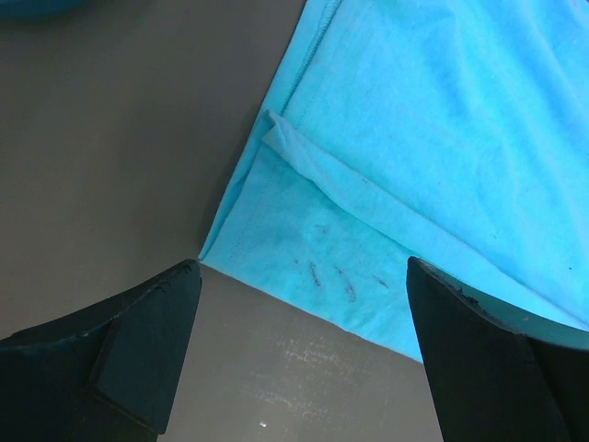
Question: How far sideways must you move the gripper to be aligned with the turquoise cloth near (421, 126)? Measure in centimeters.
Answer: right by 7.8 cm

Question: So how far away from us is the turquoise cloth near (421, 126) in this picture? Measure in centimeters.
Answer: ~23.5 cm

